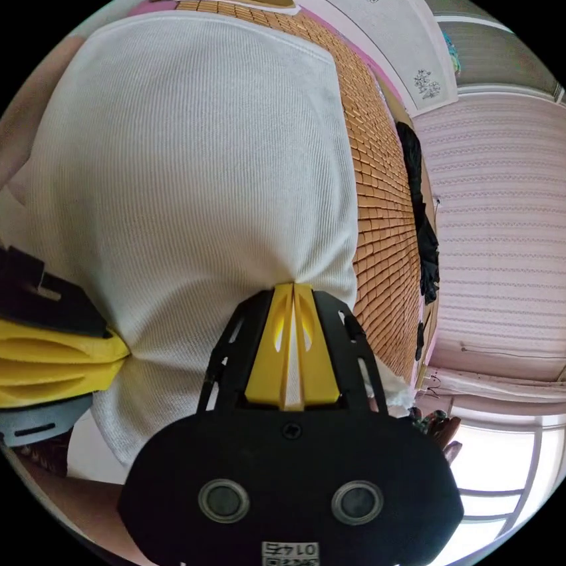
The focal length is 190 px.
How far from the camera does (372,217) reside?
1.184 ft

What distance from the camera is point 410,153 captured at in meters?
0.628

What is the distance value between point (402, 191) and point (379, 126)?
0.811ft

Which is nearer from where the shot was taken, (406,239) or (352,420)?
(352,420)

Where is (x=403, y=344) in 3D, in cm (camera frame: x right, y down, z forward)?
(44.4, 22.8, 57.9)

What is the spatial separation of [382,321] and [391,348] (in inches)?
5.53

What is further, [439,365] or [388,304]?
[439,365]

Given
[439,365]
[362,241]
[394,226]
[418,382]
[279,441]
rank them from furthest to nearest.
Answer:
[439,365], [418,382], [394,226], [362,241], [279,441]

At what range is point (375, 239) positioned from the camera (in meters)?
0.372

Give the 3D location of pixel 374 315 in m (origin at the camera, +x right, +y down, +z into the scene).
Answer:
(0.204, 0.073, 0.383)

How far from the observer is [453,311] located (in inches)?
53.88

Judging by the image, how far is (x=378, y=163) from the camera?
39.9 cm

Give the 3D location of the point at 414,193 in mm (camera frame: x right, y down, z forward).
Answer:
(558, -389, 622)

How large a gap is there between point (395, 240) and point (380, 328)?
0.255 metres

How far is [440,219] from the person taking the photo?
4.134 ft

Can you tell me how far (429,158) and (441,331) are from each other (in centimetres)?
174.5

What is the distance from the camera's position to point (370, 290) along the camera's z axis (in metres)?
0.367

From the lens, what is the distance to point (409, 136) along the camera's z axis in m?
0.622

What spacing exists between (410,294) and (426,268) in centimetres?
25.5

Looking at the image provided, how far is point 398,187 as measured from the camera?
513 mm

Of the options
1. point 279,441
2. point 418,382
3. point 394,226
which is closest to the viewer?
point 279,441

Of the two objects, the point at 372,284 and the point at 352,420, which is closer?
the point at 352,420

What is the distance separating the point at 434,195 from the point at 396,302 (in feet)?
5.033
